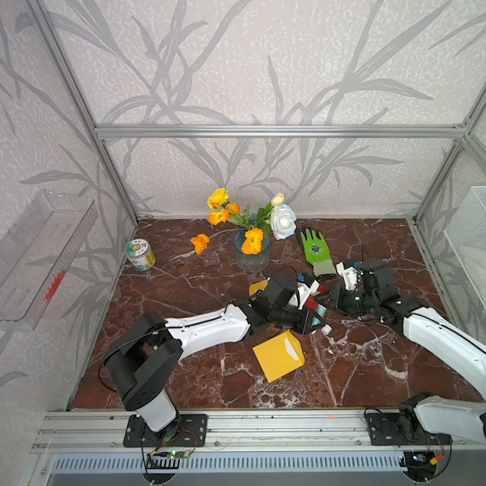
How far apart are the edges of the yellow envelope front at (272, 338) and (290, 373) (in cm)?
11.0
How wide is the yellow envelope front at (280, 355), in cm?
13.2
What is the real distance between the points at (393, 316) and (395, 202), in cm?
75.2
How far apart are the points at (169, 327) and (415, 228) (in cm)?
110.0
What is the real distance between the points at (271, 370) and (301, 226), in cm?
57.4
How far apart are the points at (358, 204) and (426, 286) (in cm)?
41.0
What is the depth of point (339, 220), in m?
1.23
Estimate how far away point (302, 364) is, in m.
0.86
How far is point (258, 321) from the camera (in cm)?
62.8
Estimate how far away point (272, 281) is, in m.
0.66
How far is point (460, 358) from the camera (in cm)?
48.6
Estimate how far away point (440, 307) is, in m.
0.98
